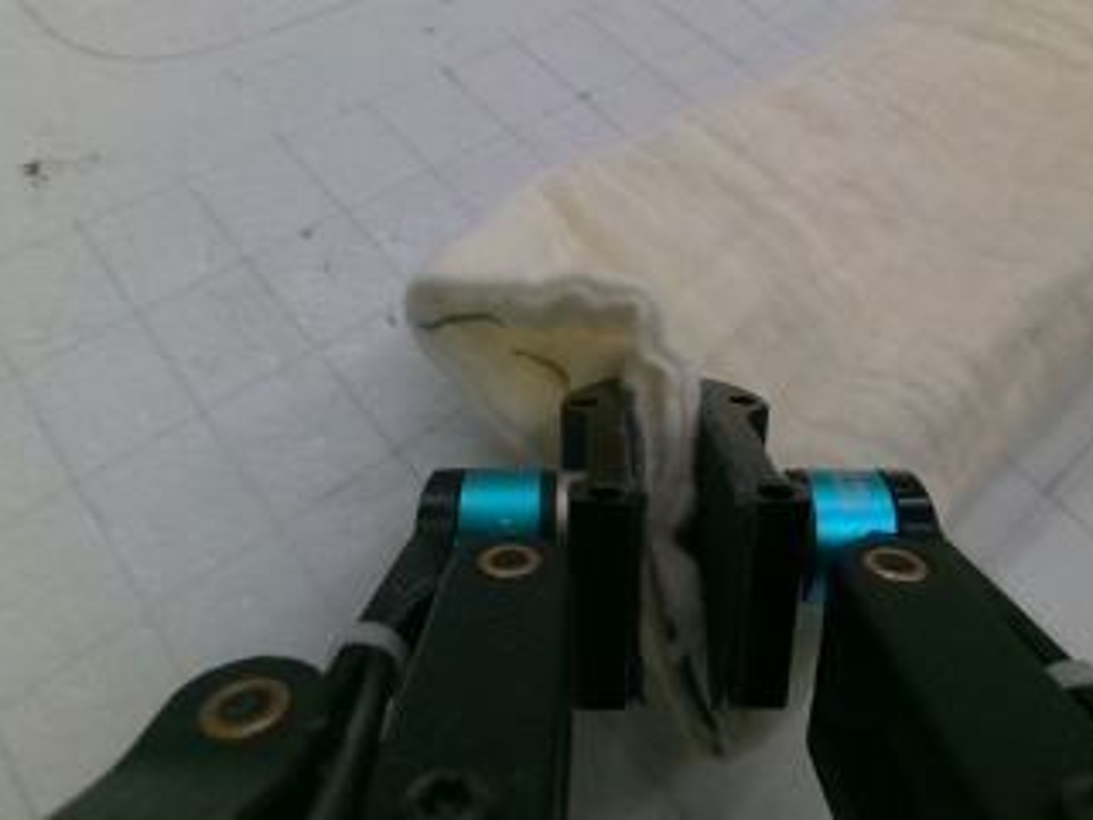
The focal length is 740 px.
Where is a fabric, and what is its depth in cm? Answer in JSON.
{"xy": [872, 244], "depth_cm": 14.8}
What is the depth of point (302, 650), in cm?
10.0
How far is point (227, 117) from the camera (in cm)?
15.0
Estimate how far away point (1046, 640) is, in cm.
6.5
